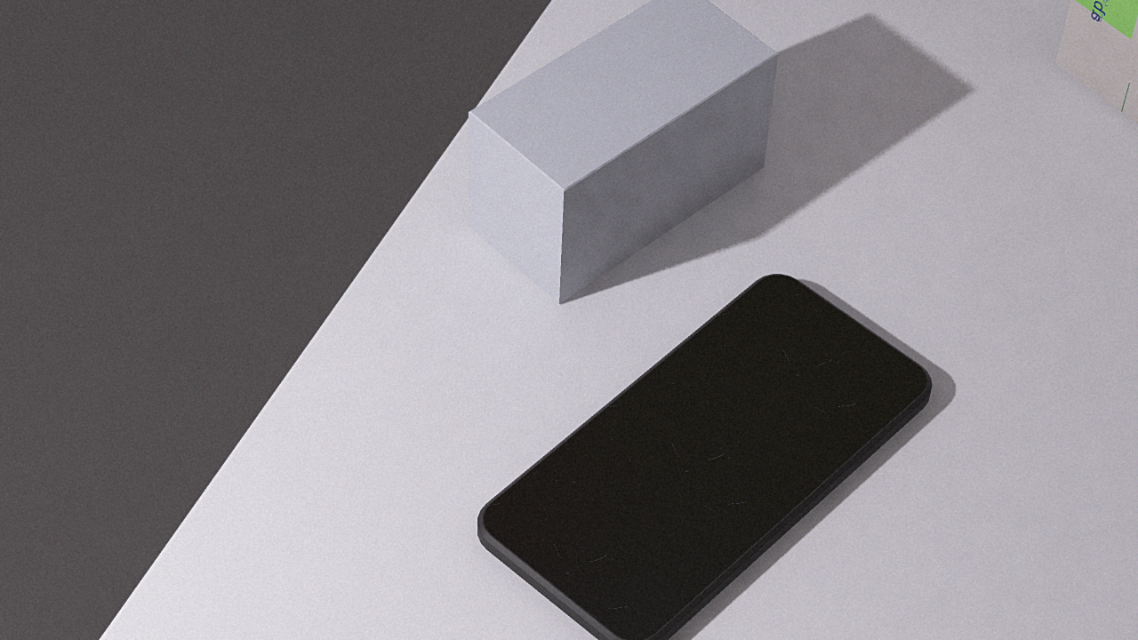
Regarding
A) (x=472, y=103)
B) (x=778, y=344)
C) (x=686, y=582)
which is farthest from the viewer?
(x=472, y=103)

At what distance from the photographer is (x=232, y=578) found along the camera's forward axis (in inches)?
32.41

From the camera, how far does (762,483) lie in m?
0.843

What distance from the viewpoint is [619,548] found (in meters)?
0.825

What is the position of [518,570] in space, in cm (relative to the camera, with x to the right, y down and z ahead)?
(-1.6, 8.0, 82.3)

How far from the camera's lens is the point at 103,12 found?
6.763ft

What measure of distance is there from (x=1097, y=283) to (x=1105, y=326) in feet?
0.066

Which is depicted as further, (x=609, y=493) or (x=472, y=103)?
(x=472, y=103)

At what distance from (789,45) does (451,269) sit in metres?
0.171

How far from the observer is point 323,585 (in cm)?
82.3

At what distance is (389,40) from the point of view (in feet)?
6.728

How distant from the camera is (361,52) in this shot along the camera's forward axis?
2.041 metres

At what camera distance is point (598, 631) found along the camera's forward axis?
80.7cm

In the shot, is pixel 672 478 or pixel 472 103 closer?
pixel 672 478

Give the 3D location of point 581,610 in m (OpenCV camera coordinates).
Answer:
(0.004, 0.091, 0.810)

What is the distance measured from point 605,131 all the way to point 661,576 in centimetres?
15.6

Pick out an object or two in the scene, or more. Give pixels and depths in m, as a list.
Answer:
- block [619,141]: 0.871 m

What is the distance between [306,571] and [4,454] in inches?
39.32
